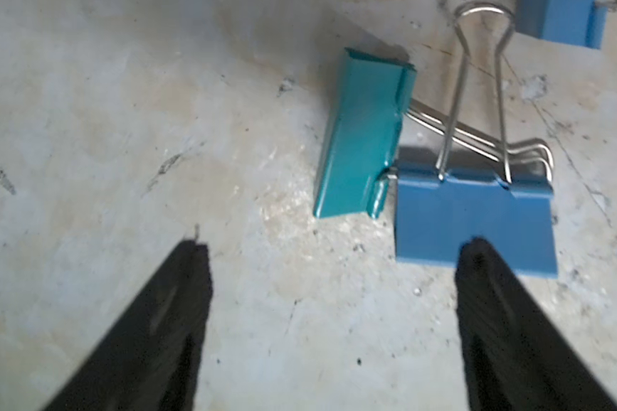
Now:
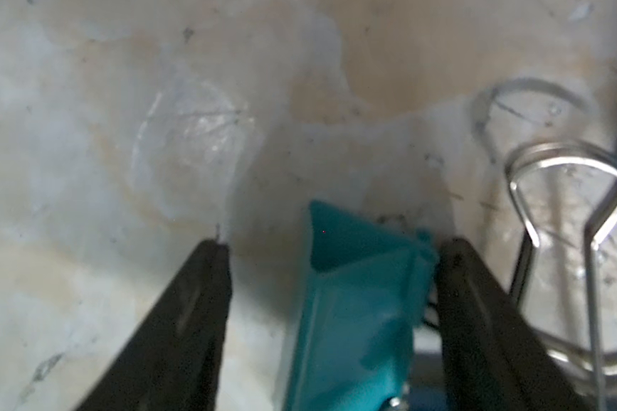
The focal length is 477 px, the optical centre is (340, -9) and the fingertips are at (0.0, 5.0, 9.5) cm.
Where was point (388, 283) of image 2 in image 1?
[387, 90]
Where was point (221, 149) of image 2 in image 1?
[294, 18]
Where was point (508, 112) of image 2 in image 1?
out of view
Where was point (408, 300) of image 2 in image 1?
[399, 105]
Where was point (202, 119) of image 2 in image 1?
out of view
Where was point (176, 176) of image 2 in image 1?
[266, 34]
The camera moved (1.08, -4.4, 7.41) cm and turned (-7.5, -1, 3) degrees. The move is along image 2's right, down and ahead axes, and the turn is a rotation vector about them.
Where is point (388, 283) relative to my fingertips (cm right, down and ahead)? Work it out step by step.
Match in image 1: (387, 90)
Lens distortion: small
Without the rotation = (387, 90) rotated by (7.5, 1, -3) degrees = (398, 24)
Parallax in y = 24 - 283 = -259 px
Pixels from centre = 24 - (-9) = 33 px
Depth = (focal length * move down - pixels from centre * move ahead) / parallax = (477 * (-4.4) - 33 * 7.41) / (-259) = (-2098.8 - 244.53) / (-259) = -2343.33 / (-259) = 9.0 cm
Right of the camera ~ 0.9 cm
Down from the camera ~ 5.2 cm
Offset = (right, down, depth) - fingertips = (0.9, 5.2, 9.0) - (0.0, 5.0, 9.5) = (0.9, 0.2, -0.5) cm
Is that point where the fingertips would close? yes
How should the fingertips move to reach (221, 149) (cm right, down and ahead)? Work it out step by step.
Match in image 1: (294, 18)
Lens distortion: small
Without the rotation = (294, 18) rotated by (7.5, 1, -3) degrees = (302, -42)
Parallax in y = -42 - 149 = -191 px
Pixels from centre = -42 - (-9) = -33 px
Depth = (focal length * move down - pixels from centre * move ahead) / parallax = (477 * (-4.4) - (-33) * 7.41) / (-191) = (-2098.8 - (-244.53)) / (-191) = -1854.27 / (-191) = 9.7 cm
Right of the camera ~ -2.4 cm
Down from the camera ~ 3.0 cm
Offset = (right, down, depth) - fingertips = (-2.4, 3.0, 9.7) - (0.0, 5.0, 9.5) = (-2.4, -2.0, 0.2) cm
Is that point where the fingertips would close? maybe
